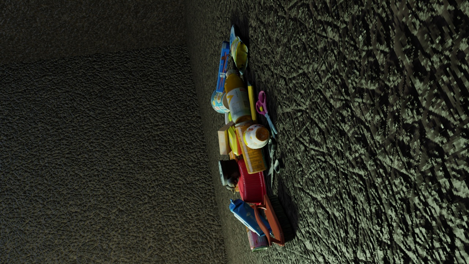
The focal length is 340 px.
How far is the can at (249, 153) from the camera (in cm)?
95.0
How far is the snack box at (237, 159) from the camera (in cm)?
118.2
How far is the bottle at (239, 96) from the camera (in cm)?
105.2
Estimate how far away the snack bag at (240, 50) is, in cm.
103.3
